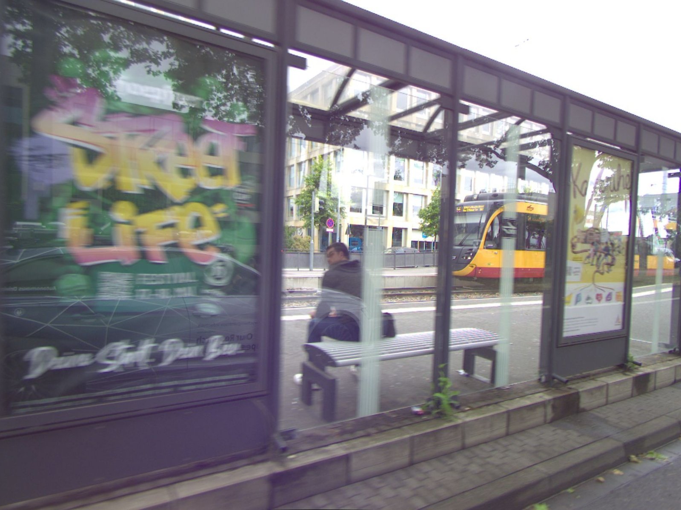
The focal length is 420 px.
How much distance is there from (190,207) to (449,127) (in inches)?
76.4

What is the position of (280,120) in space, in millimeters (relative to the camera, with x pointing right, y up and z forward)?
(-328, 699, 2250)

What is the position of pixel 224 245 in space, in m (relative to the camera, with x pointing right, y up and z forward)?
(-0.62, 0.05, 2.21)

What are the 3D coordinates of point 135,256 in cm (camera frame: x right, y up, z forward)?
(-99, -1, 198)

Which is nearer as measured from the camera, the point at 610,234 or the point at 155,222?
the point at 155,222

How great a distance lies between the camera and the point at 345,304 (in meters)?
3.27

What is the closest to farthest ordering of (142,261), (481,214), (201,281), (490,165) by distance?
(142,261)
(201,281)
(490,165)
(481,214)

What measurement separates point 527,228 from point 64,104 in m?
18.4

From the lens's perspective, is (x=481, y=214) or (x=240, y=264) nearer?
(x=240, y=264)

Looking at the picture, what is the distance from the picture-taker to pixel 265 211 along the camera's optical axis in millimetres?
2290

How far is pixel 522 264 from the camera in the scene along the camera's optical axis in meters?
16.6

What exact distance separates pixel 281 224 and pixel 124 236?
782mm

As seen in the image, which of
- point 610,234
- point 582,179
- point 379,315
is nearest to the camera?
point 379,315

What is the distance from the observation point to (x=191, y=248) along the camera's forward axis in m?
2.12

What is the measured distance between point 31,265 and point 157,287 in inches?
20.6

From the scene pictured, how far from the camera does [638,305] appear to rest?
31.6ft

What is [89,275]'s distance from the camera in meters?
1.87

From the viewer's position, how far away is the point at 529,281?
17447 millimetres

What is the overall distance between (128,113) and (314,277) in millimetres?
1785

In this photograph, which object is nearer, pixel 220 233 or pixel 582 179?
pixel 220 233

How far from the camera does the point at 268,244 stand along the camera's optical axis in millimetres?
2309

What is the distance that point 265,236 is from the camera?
7.58 ft

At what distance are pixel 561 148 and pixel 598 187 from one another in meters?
0.79
